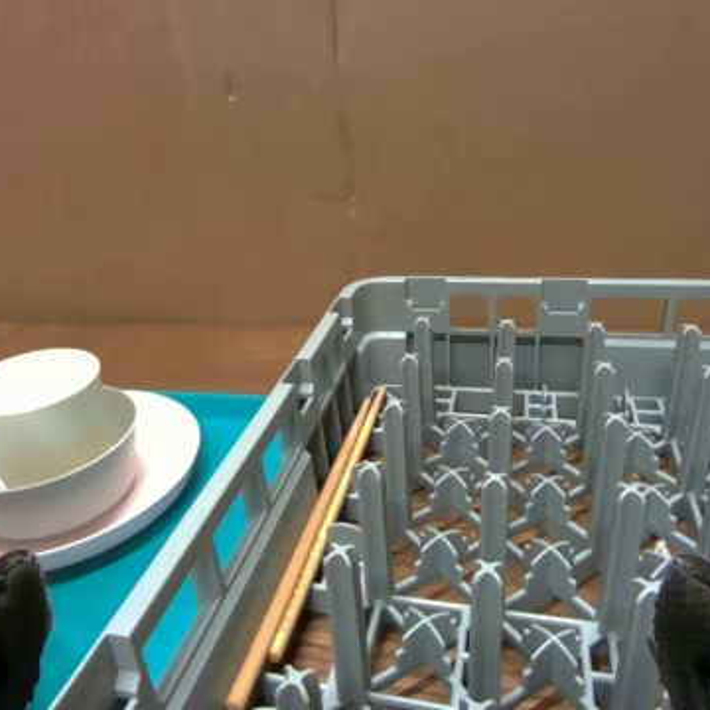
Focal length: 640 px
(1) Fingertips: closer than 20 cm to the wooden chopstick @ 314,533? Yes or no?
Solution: no
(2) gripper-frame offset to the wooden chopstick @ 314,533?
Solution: 2.0 cm to the left, 15.6 cm down and 19.5 cm forward
